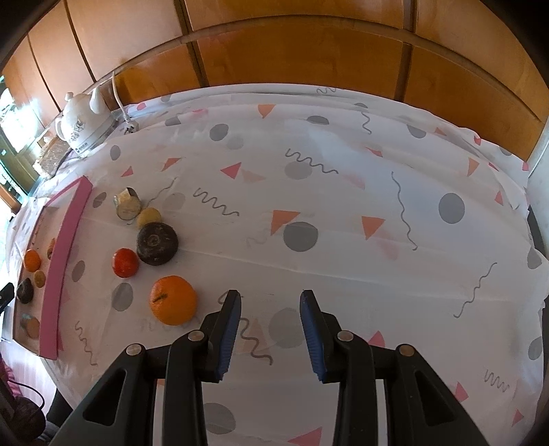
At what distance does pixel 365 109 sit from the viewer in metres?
0.258

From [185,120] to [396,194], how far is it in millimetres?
307

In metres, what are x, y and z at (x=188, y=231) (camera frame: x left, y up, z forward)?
(0.080, 0.008, 0.197)

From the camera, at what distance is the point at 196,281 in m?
0.170

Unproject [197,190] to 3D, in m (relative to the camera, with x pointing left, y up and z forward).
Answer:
(0.081, 0.055, 0.224)

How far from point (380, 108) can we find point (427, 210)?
0.213 meters

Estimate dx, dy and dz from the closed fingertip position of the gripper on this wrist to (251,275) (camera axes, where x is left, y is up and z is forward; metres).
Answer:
(0.016, 0.008, 0.039)

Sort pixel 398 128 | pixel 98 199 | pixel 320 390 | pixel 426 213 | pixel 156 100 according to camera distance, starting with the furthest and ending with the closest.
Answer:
pixel 156 100 > pixel 98 199 > pixel 398 128 > pixel 426 213 > pixel 320 390

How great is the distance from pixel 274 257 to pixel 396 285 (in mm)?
105

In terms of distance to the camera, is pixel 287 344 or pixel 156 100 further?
pixel 156 100

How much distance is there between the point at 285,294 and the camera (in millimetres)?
157

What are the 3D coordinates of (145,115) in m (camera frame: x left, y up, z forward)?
(0.294, 0.293, 0.373)

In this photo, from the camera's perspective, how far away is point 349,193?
0.199 meters

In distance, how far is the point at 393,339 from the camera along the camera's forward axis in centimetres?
12.8

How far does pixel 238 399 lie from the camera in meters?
0.118

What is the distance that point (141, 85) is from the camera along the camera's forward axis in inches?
13.26

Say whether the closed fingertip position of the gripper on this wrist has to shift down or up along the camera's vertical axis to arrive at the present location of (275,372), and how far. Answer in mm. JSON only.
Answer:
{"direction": "down", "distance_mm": 58}

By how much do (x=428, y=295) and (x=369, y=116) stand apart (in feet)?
0.698

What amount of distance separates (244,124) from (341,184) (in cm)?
15.7

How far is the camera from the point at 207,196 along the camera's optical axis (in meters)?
0.217

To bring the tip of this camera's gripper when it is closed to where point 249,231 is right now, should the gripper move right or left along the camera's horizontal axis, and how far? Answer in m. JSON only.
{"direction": "left", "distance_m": 0.019}

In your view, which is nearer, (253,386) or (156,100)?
(253,386)

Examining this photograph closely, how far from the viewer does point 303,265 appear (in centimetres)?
16.8

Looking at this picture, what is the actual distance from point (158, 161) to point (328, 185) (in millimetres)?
238

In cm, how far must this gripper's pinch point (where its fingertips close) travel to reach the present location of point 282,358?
4.9

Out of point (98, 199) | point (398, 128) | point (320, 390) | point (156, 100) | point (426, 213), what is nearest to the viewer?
point (320, 390)

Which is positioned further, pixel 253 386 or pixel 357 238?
pixel 357 238
